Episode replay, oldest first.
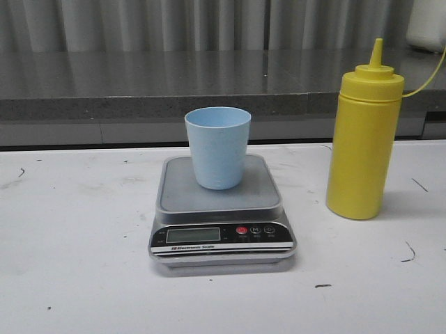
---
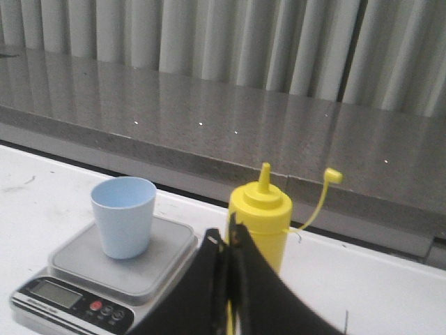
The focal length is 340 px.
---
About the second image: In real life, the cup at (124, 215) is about 101 mm long.
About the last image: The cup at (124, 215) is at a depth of 382 mm.
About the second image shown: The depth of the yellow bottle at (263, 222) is 312 mm.
